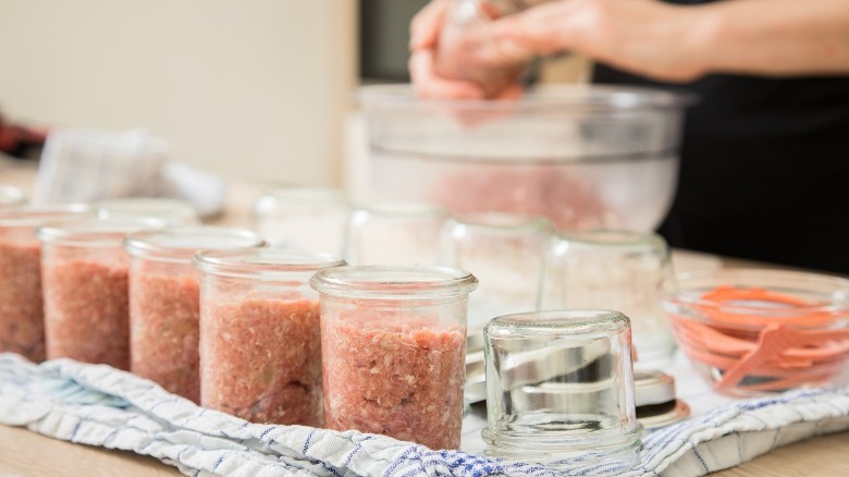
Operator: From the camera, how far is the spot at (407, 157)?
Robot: 1.56 m
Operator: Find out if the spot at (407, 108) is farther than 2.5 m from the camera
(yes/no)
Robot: no
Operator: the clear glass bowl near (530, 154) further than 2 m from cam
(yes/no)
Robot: no
